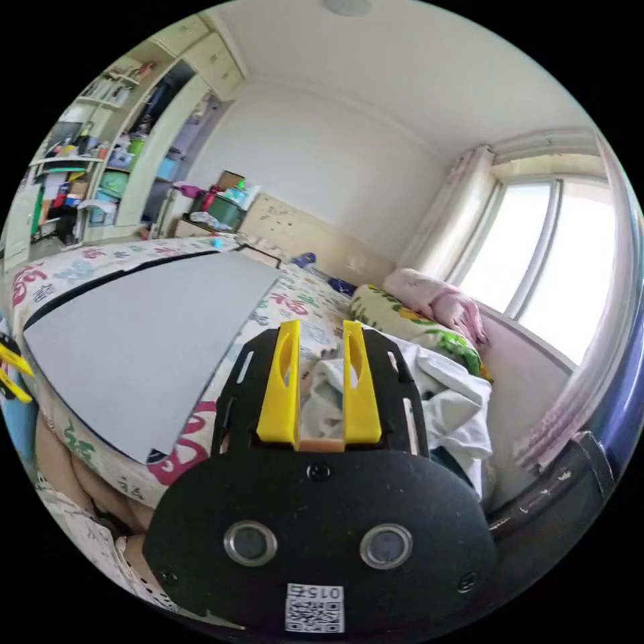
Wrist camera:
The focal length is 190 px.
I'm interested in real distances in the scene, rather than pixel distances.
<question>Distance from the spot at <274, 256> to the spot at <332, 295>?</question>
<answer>97 centimeters</answer>
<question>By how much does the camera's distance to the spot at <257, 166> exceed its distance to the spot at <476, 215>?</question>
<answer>58 centimeters</answer>
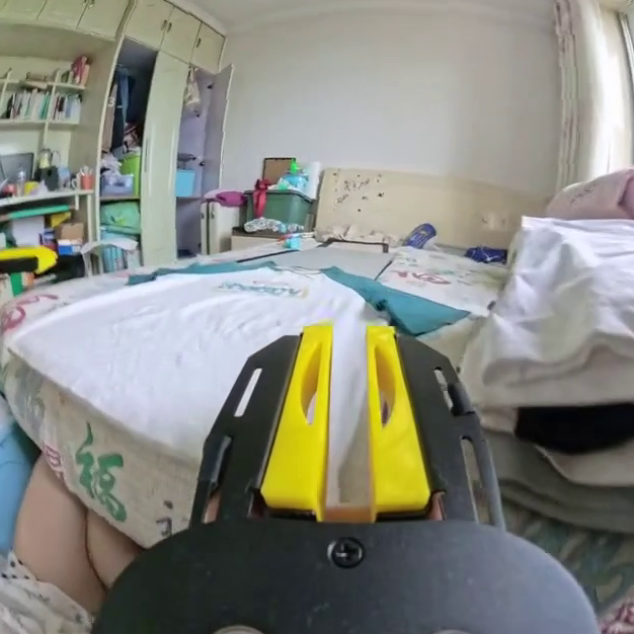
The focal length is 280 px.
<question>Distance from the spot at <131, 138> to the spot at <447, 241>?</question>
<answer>388 centimeters</answer>
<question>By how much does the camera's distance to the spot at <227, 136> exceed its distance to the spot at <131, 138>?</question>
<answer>72 centimeters</answer>
